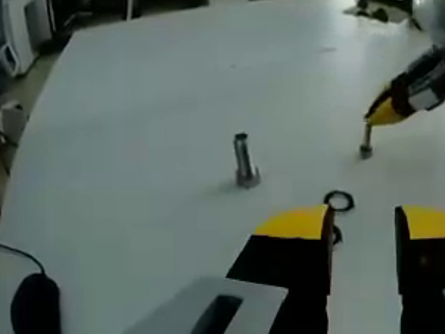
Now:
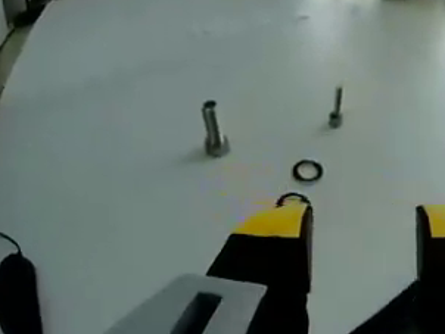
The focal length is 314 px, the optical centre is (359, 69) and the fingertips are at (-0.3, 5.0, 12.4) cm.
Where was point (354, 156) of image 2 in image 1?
[385, 187]
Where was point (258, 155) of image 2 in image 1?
[289, 186]
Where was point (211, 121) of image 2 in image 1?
[242, 153]
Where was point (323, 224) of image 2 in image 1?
[354, 253]
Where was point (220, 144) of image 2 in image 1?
[251, 176]
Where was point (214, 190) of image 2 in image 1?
[243, 219]
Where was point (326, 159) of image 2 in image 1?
[357, 191]
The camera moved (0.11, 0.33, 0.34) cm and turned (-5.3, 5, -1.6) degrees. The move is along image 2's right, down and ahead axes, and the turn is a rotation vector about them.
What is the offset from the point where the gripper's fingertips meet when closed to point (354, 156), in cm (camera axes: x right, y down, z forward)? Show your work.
Same point in image 1: (385, 187)
Lens distortion: small
With the camera's turn undone = (385, 187) rotated by (5.3, -5, 1.6) degrees = (354, 155)
Parallax in y = 155 − 156 = -1 px, too small to triangulate
Depth by eye ≈ 37.1 cm
Right of the camera ≈ -0.6 cm
Down from the camera ≈ 10.6 cm
From the fingertips = (right, down, depth) − fingertips = (-0.6, 10.6, 37.1) − (-0.3, 5.0, 12.4) = (-0.3, 5.6, 24.7) cm
Between the fingers? no
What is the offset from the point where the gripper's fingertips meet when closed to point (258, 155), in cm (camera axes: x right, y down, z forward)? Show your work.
Same point in image 1: (289, 186)
Lens distortion: too large to triangulate
Depth by eye ≈ 34.5 cm
Right of the camera ≈ -11.8 cm
Down from the camera ≈ 10.0 cm
From the fingertips = (right, down, depth) − fingertips = (-11.8, 10.0, 34.5) − (-0.3, 5.0, 12.4) = (-11.5, 5.0, 22.1) cm
Between the fingers? no
